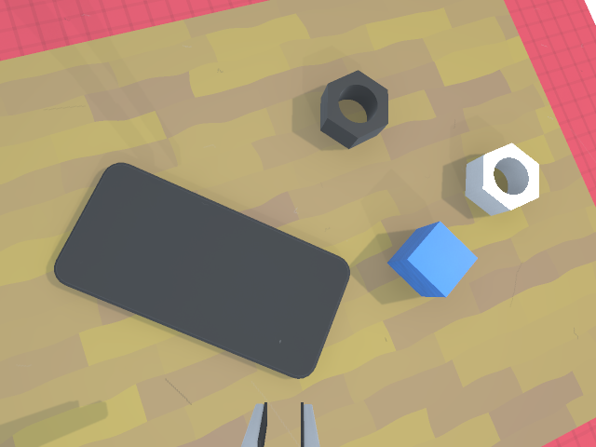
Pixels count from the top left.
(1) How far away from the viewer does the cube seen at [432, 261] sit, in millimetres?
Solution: 237 mm
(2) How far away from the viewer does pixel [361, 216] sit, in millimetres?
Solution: 267 mm
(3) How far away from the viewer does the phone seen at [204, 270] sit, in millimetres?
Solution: 238 mm
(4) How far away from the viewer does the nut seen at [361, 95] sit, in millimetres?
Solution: 270 mm
